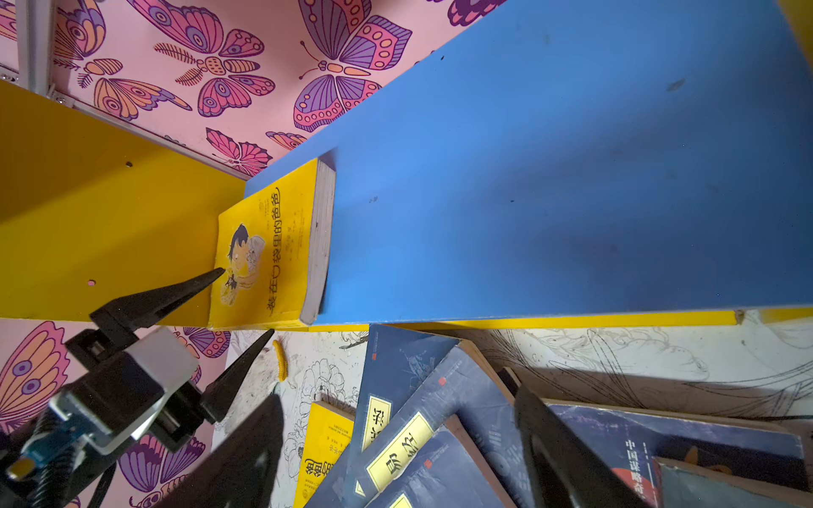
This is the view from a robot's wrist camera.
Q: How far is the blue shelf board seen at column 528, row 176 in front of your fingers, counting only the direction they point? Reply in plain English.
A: The approach depth from the fingertips to the blue shelf board seen at column 528, row 176 is about 9.9 centimetres.
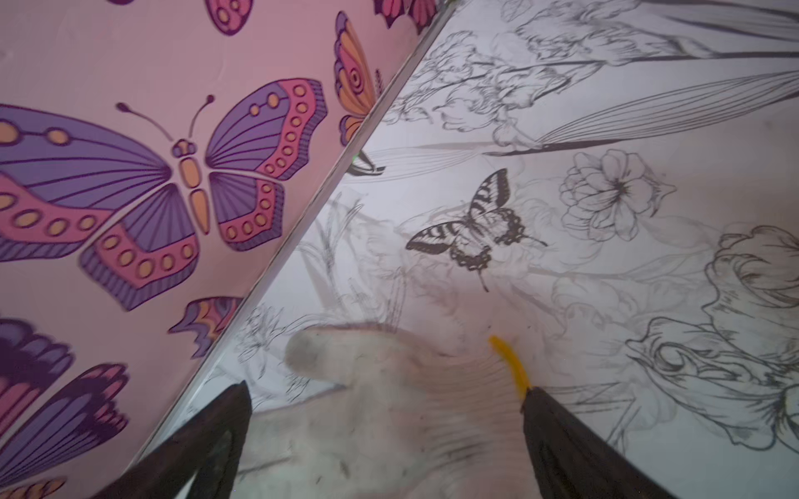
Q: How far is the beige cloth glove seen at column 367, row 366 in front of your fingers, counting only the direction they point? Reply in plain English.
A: The approach depth from the fingertips to the beige cloth glove seen at column 367, row 366 is about 6.3 centimetres.
